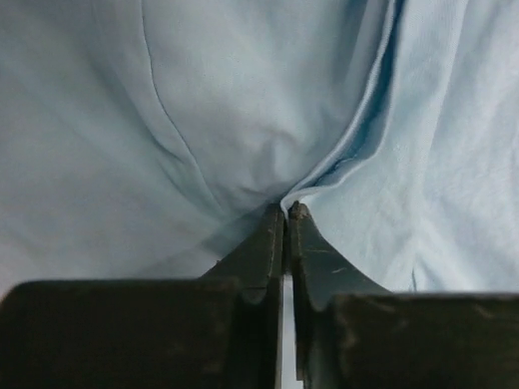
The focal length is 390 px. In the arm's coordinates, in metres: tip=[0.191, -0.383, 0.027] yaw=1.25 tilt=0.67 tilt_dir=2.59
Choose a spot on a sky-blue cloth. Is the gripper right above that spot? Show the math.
Sky-blue cloth: pixel (198, 74)
Where the gripper would land: (289, 214)
Error right in the image ≈ -0.031 m
Error up in the image ≈ 0.052 m
Image right, in the arm's axes = (cos(yaw), sin(yaw)) = (cos(1.25), sin(1.25)) = (0.315, 0.949)
Image up, in the arm's axes = (-sin(yaw), cos(yaw)) = (-0.949, 0.315)
Move = error right * image right + error up * image up = -0.031 * (0.315, 0.949) + 0.052 * (-0.949, 0.315) = (-0.059, -0.013) m
Target = tip + move = (0.191, -0.383) + (-0.059, -0.013) = (0.132, -0.396) m
Distance to move = sqrt((-0.059)^2 + (-0.013)^2) = 0.060 m
Lined up (within 0.02 m)? 0.060 >= 0.02, so no
